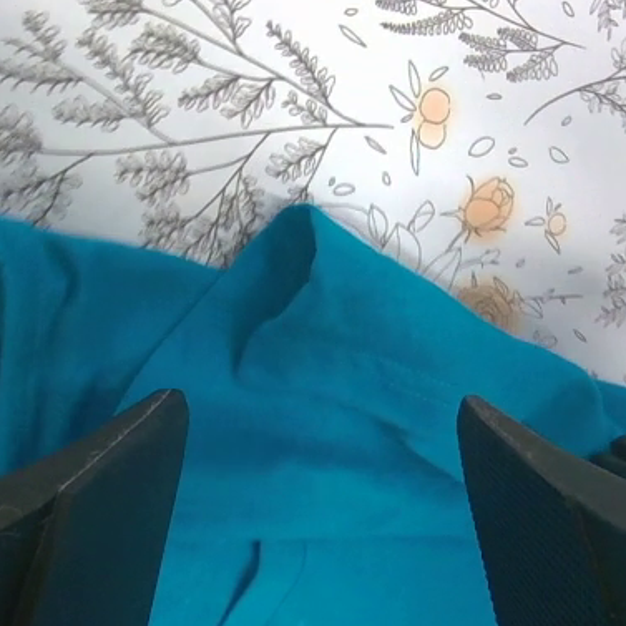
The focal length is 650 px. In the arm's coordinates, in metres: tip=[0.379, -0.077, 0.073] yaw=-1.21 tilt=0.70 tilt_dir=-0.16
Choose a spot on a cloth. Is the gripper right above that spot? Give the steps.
Cloth: at (322, 583)
Going straight down, the gripper lands at: (260, 352)
Gap right in the picture ≈ 0.024 m
Gap up in the picture ≈ -0.092 m
Picture right, in the arm's axes = (cos(yaw), sin(yaw)) = (cos(-1.21), sin(-1.21)) = (0.353, -0.936)
Picture up, in the arm's axes = (-sin(yaw), cos(yaw)) = (0.936, 0.353)
Move = gap right * picture right + gap up * picture up = 0.024 * (0.353, -0.936) + (-0.092) * (0.936, 0.353) = (-0.078, -0.055) m
Goal = tip + move = (0.379, -0.077) + (-0.078, -0.055) = (0.301, -0.132) m
Distance to move = sqrt((-0.078)^2 + (-0.055)^2) = 0.095 m
Lined up (within 0.02 m)? 0.095 >= 0.02, so no
